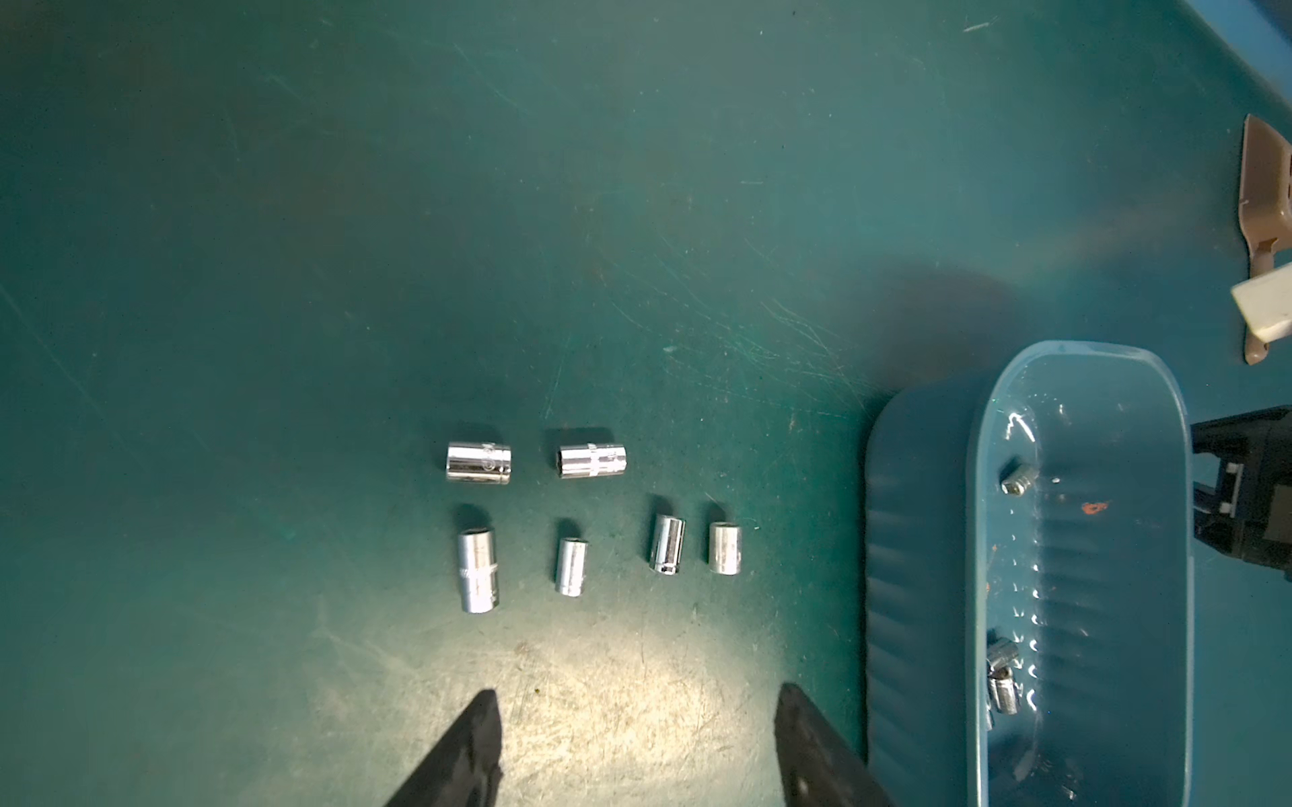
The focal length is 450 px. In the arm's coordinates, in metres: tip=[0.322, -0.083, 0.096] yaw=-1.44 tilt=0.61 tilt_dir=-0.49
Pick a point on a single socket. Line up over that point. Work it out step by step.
Single socket: at (1017, 479)
Spot straight below the gripper: (563, 568)
Error right in the image ~ 0.264 m
Error up in the image ~ 0.019 m
Image right, in the arm's axes = (cos(yaw), sin(yaw)) = (cos(-1.44), sin(-1.44)) = (0.130, -0.991)
Image up, in the arm's axes = (-sin(yaw), cos(yaw)) = (0.991, 0.130)
Move = error right * image right + error up * image up = 0.264 * (0.130, -0.991) + 0.019 * (0.991, 0.130) = (0.053, -0.259) m
Target = tip + move = (0.322, -0.083) + (0.053, -0.259) = (0.375, -0.342) m
Length of the move = sqrt(0.053**2 + (-0.259)**2) = 0.264 m
Lined up already (within 0.02 m)? 0.264 >= 0.02, so no
